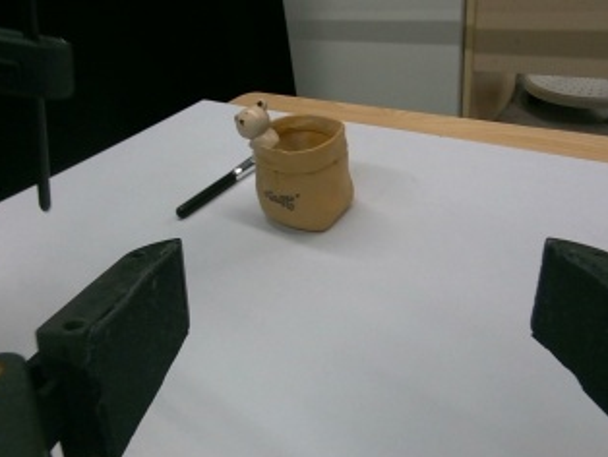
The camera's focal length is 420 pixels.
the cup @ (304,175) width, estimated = 0.080 m
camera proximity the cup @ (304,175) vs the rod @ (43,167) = The rod
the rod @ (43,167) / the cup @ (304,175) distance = 0.169 m
